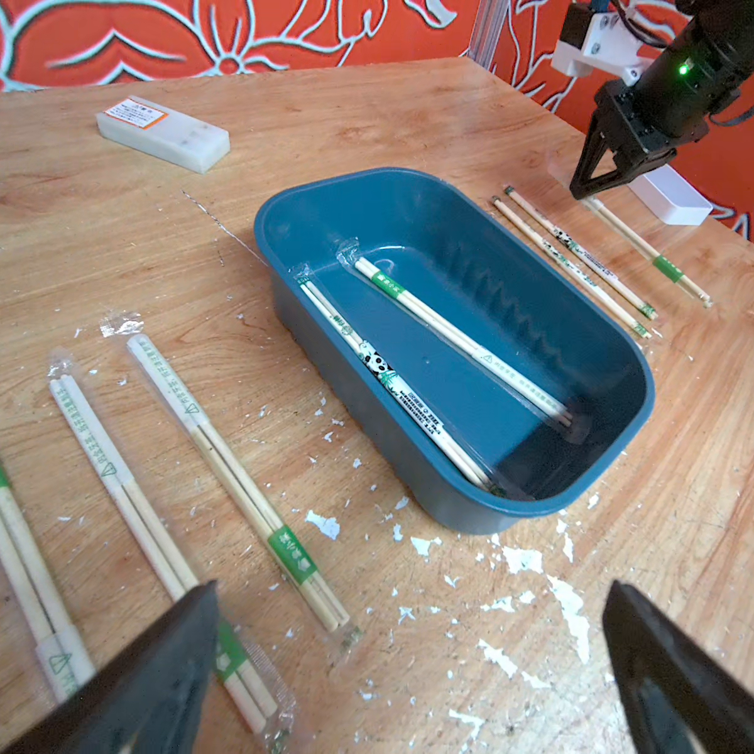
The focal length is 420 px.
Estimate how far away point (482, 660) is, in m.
0.20
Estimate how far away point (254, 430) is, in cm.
24.5
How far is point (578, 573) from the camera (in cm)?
23.8
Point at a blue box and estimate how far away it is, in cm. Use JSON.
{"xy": [415, 226], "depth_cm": 34.8}
